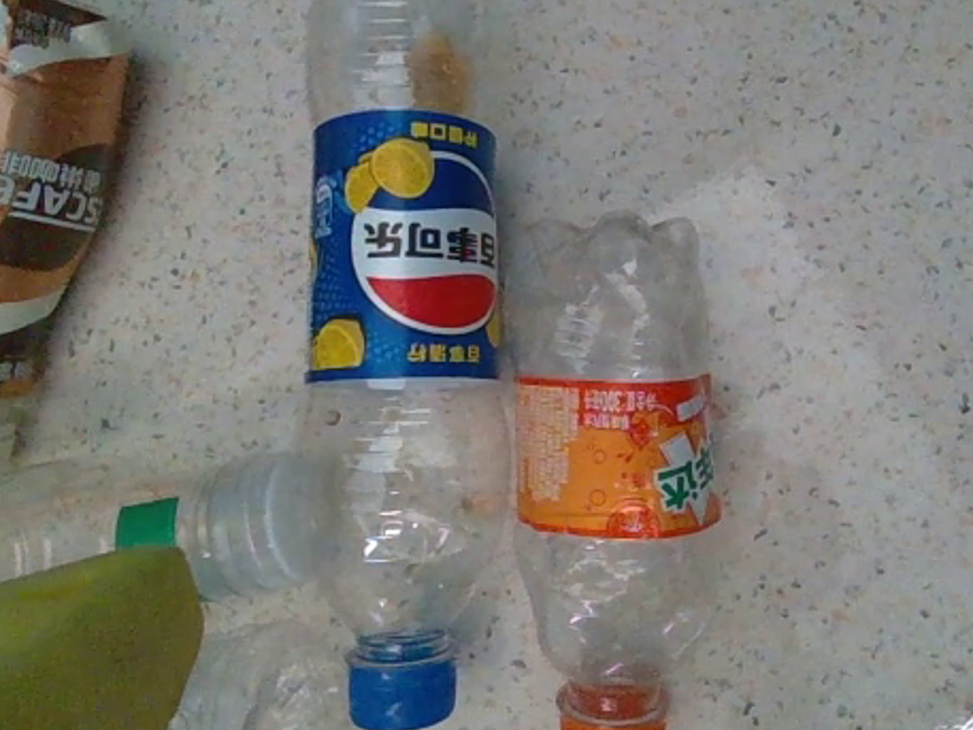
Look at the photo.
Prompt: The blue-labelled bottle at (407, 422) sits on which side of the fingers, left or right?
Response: Left, judging by the image.

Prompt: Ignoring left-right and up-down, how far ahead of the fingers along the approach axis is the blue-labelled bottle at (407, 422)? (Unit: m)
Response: Approx. 0.118 meters.

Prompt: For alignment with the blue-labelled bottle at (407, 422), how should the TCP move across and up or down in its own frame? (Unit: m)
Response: Move 0.052 meters to the left and 0.064 meters down.

